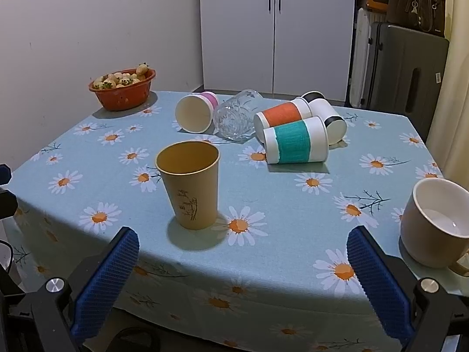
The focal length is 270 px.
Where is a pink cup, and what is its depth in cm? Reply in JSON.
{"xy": [195, 112], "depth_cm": 49.5}
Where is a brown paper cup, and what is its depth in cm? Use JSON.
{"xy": [191, 184], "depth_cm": 26.1}
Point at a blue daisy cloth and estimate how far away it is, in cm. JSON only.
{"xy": [288, 199], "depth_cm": 34.8}
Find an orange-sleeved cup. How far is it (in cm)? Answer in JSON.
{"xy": [283, 114], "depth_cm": 44.9}
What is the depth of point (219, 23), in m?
1.622
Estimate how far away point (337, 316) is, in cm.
23.8
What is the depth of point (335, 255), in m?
0.265
